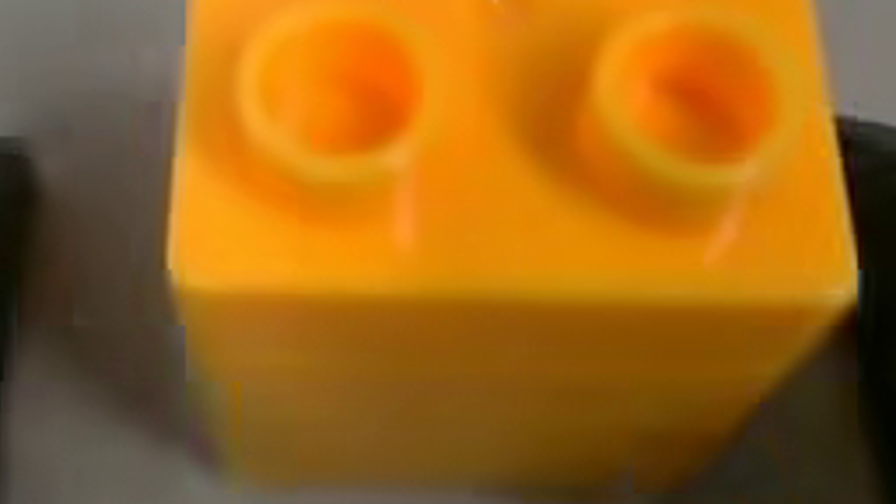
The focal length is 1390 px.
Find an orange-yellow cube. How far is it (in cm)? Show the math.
Location: (512, 225)
Edge pixels: (181, 109), (832, 119)
Span in the image = √((832 − 181)² + (119 − 109)²) = 651 px
Physical span ≈ 3.3 cm
Distance from the camera = focal length × physical span / span in the image = 1390 × 3.3 / 651 = 7.0 cm
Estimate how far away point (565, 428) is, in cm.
8.0
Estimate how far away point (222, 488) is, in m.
0.092
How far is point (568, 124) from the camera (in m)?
0.070
